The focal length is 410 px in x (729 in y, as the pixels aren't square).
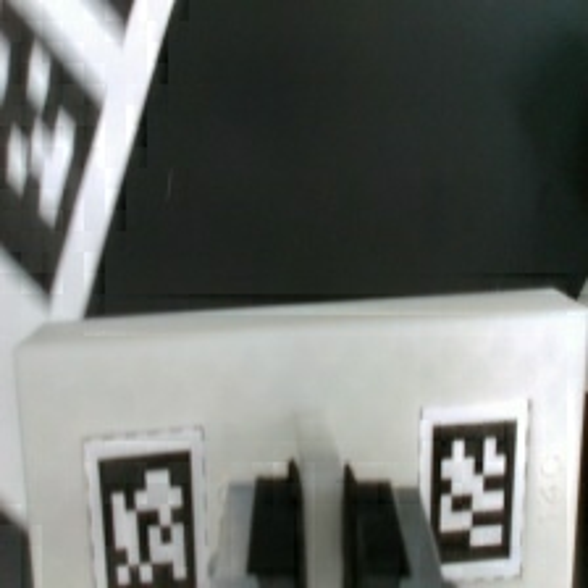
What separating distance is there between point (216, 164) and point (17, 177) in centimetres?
7.3

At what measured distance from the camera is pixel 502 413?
0.112m

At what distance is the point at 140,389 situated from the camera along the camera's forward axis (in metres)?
0.107

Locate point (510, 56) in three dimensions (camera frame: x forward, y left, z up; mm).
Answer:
(145, -74, 46)

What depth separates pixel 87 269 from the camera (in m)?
0.157

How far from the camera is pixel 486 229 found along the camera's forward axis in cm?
15.5

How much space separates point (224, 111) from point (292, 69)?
0.084ft

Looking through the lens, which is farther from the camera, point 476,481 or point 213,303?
point 213,303

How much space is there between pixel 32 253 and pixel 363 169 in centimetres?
12.5

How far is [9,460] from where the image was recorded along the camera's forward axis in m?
0.165

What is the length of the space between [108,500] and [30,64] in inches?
3.71

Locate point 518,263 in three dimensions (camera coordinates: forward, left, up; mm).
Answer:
(157, -83, 5)

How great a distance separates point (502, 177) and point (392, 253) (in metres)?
0.042

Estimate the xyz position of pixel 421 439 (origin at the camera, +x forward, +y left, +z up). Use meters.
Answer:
(0.111, -0.033, -0.023)

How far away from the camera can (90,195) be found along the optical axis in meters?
0.153

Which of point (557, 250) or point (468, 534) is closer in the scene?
point (468, 534)

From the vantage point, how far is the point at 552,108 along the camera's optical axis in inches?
5.80

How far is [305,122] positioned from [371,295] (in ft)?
0.147

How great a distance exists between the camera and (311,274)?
157 mm

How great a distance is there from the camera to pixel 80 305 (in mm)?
159
